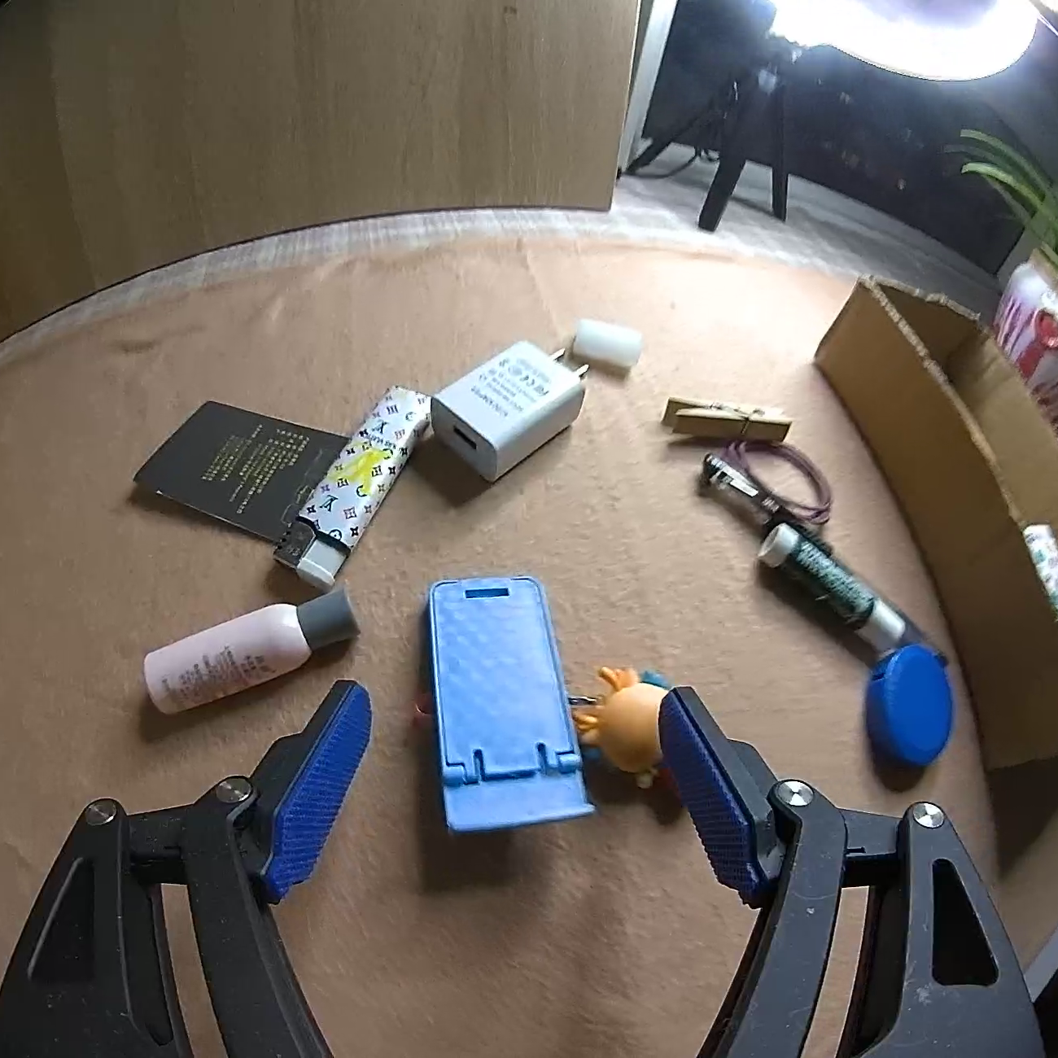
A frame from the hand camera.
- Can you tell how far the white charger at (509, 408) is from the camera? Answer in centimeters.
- Estimated at 16.7 cm.
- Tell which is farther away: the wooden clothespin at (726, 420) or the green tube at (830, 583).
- I'd go with the wooden clothespin.
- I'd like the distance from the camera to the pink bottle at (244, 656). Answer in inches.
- About 5.0 in from the camera.
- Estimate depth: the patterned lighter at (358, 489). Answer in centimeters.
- About 16.0 cm.
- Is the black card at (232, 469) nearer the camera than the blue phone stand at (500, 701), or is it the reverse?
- The blue phone stand is the nearer one.
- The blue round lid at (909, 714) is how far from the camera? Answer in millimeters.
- 139 mm from the camera.
